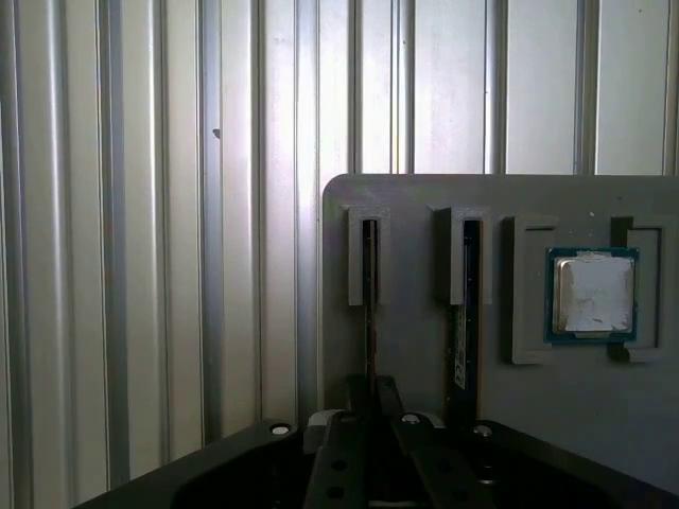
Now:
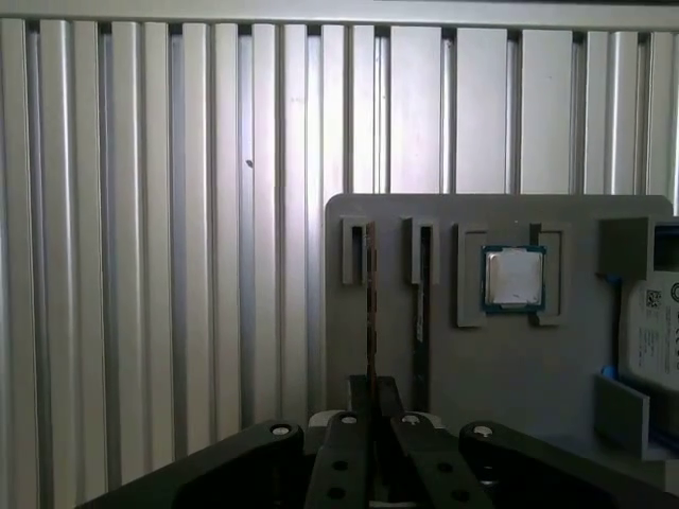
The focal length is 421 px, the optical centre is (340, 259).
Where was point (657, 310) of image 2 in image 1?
out of view
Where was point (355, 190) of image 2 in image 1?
[365, 168]
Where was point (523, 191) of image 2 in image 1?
[599, 170]
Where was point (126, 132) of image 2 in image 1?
[42, 88]
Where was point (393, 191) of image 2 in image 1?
[417, 170]
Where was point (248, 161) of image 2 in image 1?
[215, 130]
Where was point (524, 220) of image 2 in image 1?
[604, 211]
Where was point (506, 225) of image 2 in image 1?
[579, 218]
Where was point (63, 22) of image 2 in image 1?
out of view
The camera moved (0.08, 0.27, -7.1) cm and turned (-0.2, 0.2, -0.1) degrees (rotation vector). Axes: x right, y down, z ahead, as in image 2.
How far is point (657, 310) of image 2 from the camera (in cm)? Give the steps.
Same point in image 1: out of view, so can't triangulate
Depth by eye ~ 21.4 cm
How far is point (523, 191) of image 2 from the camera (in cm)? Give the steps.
Same point in image 1: (599, 170)
Lens distortion: small
Corrected for the turn = (599, 170) rotated by (0.2, -0.2, 0.1) degrees = (597, 169)
Parallax in x = 597 - 523 = 74 px
Pixels from centre = 597 - 340 = 257 px
Depth = (focal length * move right - pixels from centre * move ahead) / parallax = (421 * 0.08 - 257 * (-7.1)) / 74 = (33.68 - (-1824.7)) / 74 = 1858.38 / 74 = 25.1 cm
